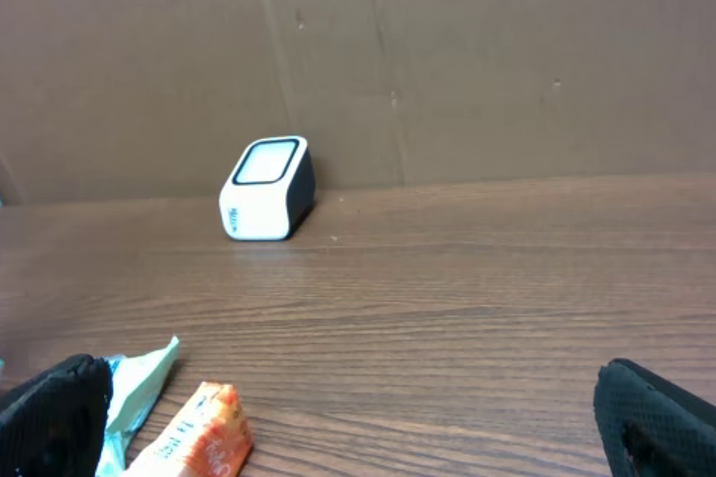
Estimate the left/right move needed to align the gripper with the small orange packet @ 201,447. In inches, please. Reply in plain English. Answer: The side-to-side move that centers the gripper on the small orange packet @ 201,447 is 3.5 in left.
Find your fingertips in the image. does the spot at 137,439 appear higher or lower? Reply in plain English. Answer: In the image, the spot at 137,439 appears lower than the fingertips.
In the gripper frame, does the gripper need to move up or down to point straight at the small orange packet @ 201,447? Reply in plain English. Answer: In gripper coordinates, the vertical direction toward the small orange packet @ 201,447 is down.
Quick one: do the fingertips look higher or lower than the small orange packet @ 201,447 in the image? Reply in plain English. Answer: The fingertips are higher in the image.
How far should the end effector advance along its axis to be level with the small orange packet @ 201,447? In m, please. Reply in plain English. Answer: Depth-wise, along the approach, the small orange packet @ 201,447 lies in front of the fingers by 0.115 m.
